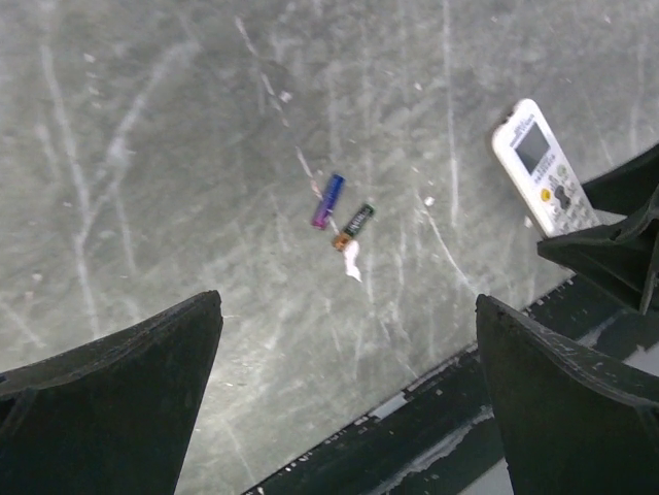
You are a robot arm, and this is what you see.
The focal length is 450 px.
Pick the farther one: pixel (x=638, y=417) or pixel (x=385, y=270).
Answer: pixel (x=385, y=270)
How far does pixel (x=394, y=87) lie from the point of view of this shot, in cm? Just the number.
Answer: 35.7
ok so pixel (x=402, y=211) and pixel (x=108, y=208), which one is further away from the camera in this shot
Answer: pixel (x=402, y=211)
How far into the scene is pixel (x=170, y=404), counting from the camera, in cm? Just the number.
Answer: 11.5
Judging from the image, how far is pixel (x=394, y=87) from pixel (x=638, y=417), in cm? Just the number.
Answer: 33.7
